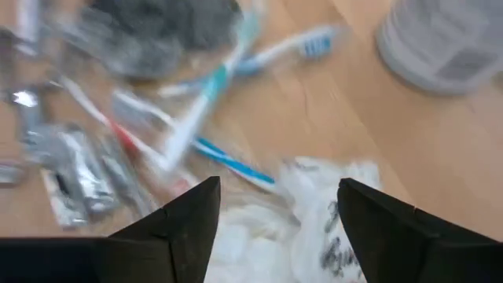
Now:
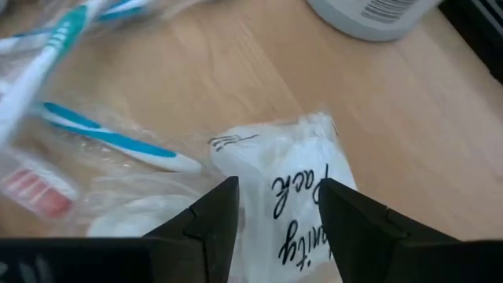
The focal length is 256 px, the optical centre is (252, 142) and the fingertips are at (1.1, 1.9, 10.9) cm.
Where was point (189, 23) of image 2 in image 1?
[290, 78]
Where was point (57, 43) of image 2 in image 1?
[208, 93]
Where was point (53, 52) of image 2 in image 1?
[205, 99]
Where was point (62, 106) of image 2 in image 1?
[204, 138]
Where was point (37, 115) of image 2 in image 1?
[193, 145]
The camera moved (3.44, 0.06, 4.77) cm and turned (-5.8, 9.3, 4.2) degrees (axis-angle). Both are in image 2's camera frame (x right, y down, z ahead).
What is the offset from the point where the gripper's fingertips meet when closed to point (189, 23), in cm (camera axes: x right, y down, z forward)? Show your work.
In image 1: (290, 78)
Lens distortion: small
With the camera's turn undone = (290, 78) rotated by (5.8, -9.3, -4.2) degrees = (243, 49)
Parallax in x = 243 − 189 = 54 px
Pixels from centre = 243 − 252 = -9 px
Depth = (focal length × move right − pixels from centre × move ahead) ÷ parallax = (256 × 3.44 − (-9) × 4.77) ÷ 54 = (880.64 − (-42.93)) ÷ 54 = 923.57 ÷ 54 = 17.1 cm
Right of the camera ≈ -4.3 cm
Down from the camera ≈ -8.1 cm
Offset = (right, down, depth) − fingertips = (-4.3, -8.1, 17.1) − (1.1, 1.9, 10.9) = (-5.4, -10.0, 6.2) cm
If I closed now, would that point be between the fingertips? no
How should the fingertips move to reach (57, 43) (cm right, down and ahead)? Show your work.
In image 1: (208, 93)
Lens distortion: small
With the camera's turn undone = (208, 93) rotated by (5.8, -9.3, -4.2) degrees = (157, 68)
Parallax in x = 157 − 57 = 100 px
Pixels from centre = 157 − 252 = -95 px
Depth = (focal length × move right − pixels from centre × move ahead) ÷ parallax = (256 × 3.44 − (-95) × 4.77) ÷ 100 = (880.64 − (-453.15)) ÷ 100 = 1333.79 ÷ 100 = 13.3 cm
Right of the camera ≈ -10.3 cm
Down from the camera ≈ -5.2 cm
Offset = (right, down, depth) − fingertips = (-10.3, -5.2, 13.3) − (1.1, 1.9, 10.9) = (-11.4, -7.1, 2.4) cm
If I closed now, would that point be between the fingertips? no
